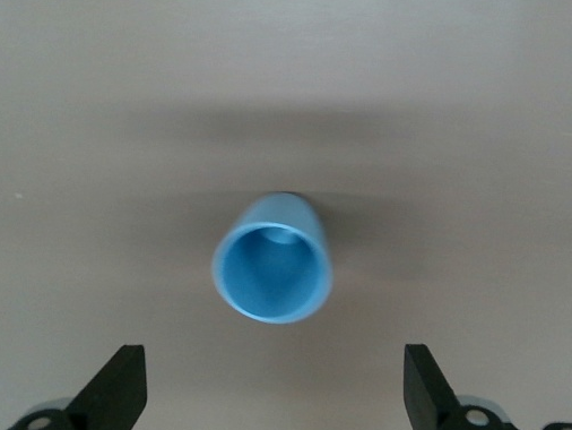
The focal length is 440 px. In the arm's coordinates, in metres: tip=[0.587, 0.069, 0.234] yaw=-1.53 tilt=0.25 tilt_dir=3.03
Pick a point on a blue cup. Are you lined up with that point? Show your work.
Blue cup: at (271, 263)
Where the gripper would land: (302, 169)
Offset right in the image ≈ -0.027 m
Offset up in the image ≈ -0.079 m
Image right, in the arm's axes = (cos(yaw), sin(yaw)) = (cos(-1.53), sin(-1.53)) = (0.041, -0.999)
Image up, in the arm's axes = (-sin(yaw), cos(yaw)) = (0.999, 0.041)
Move = offset right × image right + offset up × image up = -0.027 × (0.041, -0.999) + (-0.079) × (0.999, 0.041) = (-0.080, 0.024) m
Target = tip + move = (0.587, 0.069) + (-0.080, 0.024) = (0.507, 0.093) m
Length of the move = √((-0.080)² + 0.024²) = 0.084 m
Lined up (within 0.02 m)? 0.084 ≥ 0.02, so no
